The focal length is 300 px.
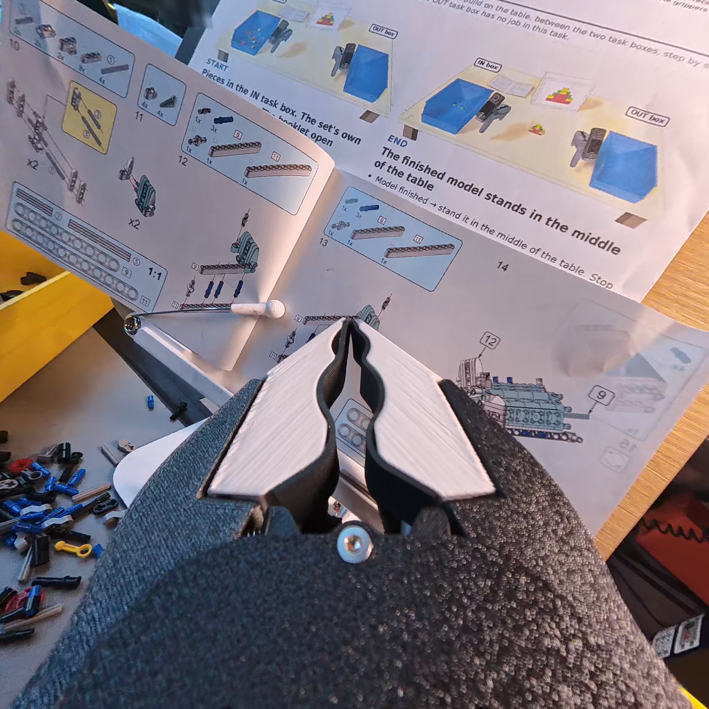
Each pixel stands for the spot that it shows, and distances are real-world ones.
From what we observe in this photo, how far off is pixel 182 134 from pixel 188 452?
161mm

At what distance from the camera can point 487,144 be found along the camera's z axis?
0.141m

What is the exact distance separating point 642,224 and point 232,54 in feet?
0.778

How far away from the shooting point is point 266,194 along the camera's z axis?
15.1 cm

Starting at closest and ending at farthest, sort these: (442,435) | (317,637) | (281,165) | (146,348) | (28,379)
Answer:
(317,637), (442,435), (281,165), (146,348), (28,379)

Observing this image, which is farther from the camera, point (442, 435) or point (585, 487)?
point (585, 487)

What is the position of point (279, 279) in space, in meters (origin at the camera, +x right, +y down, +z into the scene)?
(-0.041, -0.041, 0.164)

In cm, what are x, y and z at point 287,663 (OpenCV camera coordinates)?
(-0.9, 4.1, 4.0)

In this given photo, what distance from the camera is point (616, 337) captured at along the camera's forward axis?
0.398 ft

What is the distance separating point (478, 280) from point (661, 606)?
6.218 feet

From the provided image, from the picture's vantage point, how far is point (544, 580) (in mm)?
50

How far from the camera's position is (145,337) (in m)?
0.171

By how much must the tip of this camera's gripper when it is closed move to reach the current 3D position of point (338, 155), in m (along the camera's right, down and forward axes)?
(-0.009, -0.093, 0.008)

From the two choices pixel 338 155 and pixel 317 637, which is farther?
pixel 338 155

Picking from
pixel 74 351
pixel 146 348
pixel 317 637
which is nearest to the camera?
pixel 317 637

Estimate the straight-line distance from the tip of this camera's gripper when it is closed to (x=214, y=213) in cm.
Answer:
9.5

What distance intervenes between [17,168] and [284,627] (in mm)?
259

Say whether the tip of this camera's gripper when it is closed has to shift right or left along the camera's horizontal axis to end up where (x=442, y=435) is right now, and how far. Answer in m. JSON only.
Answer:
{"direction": "right", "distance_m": 0.023}

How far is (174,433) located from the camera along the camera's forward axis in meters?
0.303

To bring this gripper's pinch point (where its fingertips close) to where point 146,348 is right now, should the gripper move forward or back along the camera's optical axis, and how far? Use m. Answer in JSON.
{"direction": "forward", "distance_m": 0.019}

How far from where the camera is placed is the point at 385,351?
0.111 meters

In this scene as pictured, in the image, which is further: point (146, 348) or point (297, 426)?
point (146, 348)

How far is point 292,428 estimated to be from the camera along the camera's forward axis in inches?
3.12

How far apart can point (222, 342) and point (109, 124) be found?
124 mm

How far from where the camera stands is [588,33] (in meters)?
0.135

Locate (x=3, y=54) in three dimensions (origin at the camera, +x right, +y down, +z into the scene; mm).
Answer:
(-178, -152, 151)

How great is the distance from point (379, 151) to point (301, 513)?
0.168 metres
